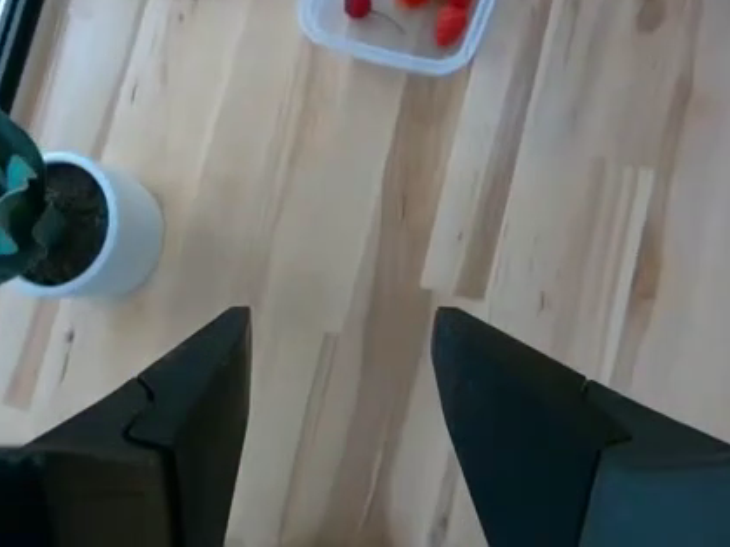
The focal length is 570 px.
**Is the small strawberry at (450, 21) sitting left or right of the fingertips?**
right

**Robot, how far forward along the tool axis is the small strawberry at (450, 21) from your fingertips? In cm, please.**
32.6

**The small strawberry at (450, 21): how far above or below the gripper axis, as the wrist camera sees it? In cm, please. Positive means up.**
+6.4

